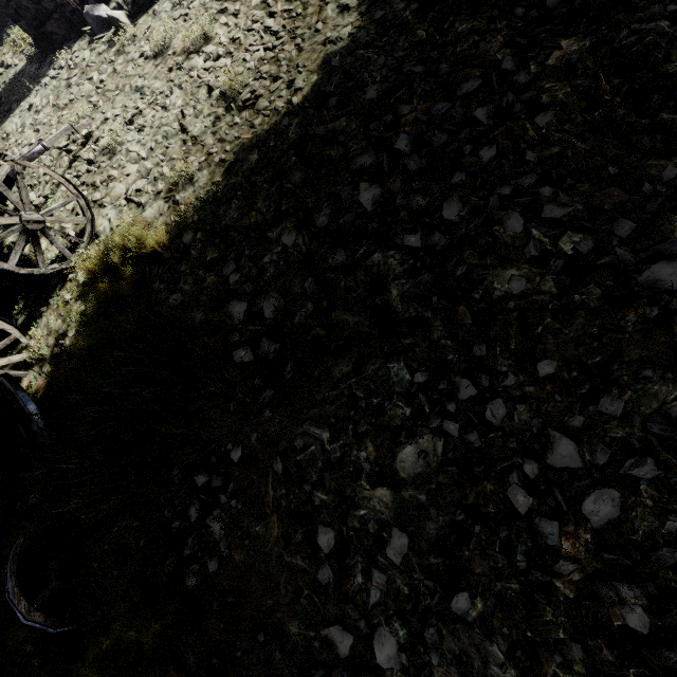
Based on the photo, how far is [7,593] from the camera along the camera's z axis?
2.74m

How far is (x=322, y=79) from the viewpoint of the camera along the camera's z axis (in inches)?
142

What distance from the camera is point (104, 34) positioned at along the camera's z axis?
5684mm

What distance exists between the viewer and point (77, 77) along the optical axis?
5.62 metres

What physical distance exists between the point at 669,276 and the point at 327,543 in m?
2.71

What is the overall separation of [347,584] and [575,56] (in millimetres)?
4196

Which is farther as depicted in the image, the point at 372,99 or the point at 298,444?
the point at 372,99

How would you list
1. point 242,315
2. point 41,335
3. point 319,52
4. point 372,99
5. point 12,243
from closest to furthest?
point 242,315 < point 372,99 < point 319,52 < point 41,335 < point 12,243

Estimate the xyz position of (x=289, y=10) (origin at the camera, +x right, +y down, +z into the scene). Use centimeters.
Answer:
(-60, -404, 416)

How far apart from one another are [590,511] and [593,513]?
2 centimetres

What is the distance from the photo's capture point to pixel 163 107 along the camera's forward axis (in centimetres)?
452

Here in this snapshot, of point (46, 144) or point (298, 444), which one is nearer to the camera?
point (298, 444)

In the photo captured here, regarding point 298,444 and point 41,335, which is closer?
point 298,444

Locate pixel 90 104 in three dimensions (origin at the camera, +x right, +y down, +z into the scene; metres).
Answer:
(-3.83, -3.62, 5.23)

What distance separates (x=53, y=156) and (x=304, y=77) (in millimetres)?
4237

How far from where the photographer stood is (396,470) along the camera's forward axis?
7.48ft

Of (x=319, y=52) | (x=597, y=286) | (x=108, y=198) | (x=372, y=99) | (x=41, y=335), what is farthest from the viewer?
(x=108, y=198)

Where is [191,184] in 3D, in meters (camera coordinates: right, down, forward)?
(-1.68, -1.76, 3.87)

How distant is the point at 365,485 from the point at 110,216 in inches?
174

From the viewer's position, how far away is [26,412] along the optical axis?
310 centimetres

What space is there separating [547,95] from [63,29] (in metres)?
8.23

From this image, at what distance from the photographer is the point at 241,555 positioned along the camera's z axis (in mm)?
2496

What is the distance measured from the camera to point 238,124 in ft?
12.8
